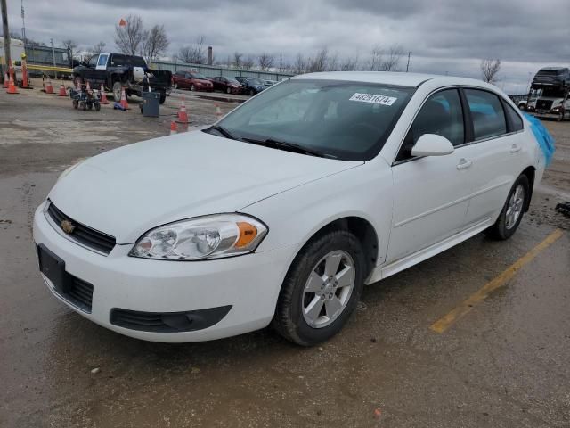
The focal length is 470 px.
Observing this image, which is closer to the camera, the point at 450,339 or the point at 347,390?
the point at 347,390

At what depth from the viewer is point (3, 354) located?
2646 mm

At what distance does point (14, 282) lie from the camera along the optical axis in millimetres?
3480

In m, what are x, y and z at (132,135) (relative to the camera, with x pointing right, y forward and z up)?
(-3.58, 10.93, 1.83)

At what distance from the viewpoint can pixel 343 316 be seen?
3018 millimetres

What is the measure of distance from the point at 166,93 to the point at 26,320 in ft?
59.7

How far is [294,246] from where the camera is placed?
2453 mm

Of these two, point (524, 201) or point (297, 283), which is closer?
point (297, 283)

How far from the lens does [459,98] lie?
3.90 meters

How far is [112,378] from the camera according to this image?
2521 millimetres

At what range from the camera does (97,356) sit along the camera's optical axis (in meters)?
2.70

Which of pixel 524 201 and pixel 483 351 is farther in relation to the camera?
pixel 524 201

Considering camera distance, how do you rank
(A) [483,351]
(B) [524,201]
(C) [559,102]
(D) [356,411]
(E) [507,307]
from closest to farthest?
(D) [356,411], (A) [483,351], (E) [507,307], (B) [524,201], (C) [559,102]

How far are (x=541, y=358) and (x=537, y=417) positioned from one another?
637mm

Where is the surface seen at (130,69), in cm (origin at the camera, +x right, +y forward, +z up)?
(-637, 1920, 593)

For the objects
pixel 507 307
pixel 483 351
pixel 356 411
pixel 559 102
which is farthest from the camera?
pixel 559 102

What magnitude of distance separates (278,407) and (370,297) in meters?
1.48

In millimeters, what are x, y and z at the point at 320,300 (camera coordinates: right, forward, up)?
(212, 2809, -523)

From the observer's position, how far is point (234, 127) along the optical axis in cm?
378

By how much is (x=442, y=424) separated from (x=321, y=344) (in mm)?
853

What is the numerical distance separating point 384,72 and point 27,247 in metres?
3.50

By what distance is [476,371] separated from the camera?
278cm

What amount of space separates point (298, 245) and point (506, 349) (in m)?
1.64
